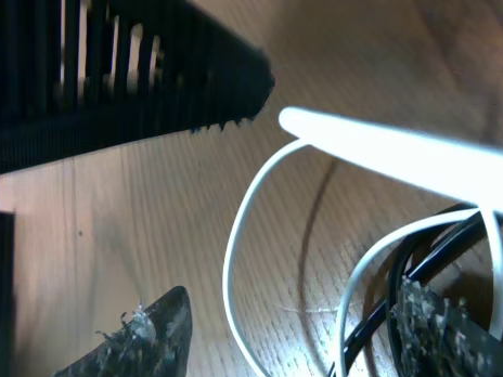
Could you work out how far sideways the hand needs to shift to line up with the black slotted housing @ (x=39, y=122)? In cm, please. Digits only. Positive means left.
4.8

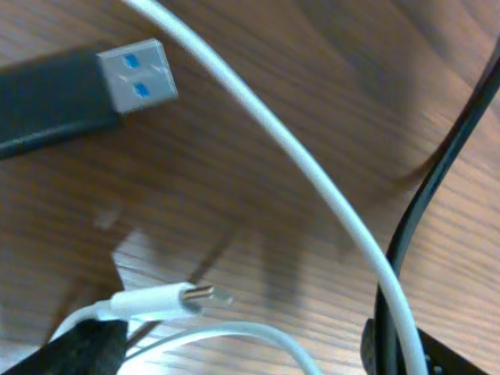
Could you work out how far sideways the hand needs to shift to line up with the black USB plug? In cm, please. Digits only. Positive means left.
4.1

